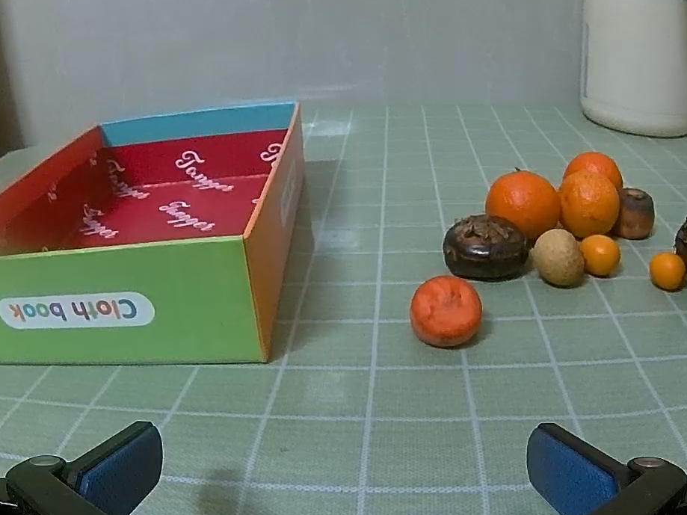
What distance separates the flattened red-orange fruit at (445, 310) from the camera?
Roughly 0.221 m
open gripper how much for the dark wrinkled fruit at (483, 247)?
Roughly 0.043 m
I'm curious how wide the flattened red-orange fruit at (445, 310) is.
Roughly 0.030 m
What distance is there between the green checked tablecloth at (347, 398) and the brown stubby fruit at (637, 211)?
Roughly 0.206 m
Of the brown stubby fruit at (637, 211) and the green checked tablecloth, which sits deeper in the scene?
The brown stubby fruit
